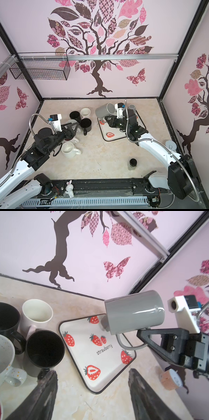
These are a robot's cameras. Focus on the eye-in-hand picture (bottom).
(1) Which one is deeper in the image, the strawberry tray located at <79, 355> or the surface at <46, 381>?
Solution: The strawberry tray located at <79, 355>.
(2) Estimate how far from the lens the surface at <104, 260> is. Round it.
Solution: Around 65 cm.
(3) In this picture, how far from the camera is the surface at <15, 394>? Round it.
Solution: Around 25 cm.
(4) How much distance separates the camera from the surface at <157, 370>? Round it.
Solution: Around 66 cm.
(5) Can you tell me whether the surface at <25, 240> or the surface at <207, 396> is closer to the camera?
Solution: The surface at <25, 240>.
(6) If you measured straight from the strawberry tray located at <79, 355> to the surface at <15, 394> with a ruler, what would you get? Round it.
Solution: Around 21 cm.
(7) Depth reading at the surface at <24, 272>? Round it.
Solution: Around 48 cm.
